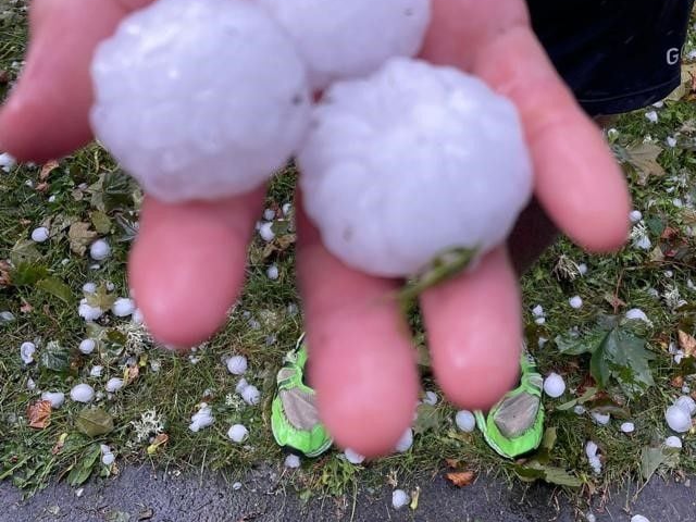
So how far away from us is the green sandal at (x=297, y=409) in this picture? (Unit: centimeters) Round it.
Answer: About 177 centimetres
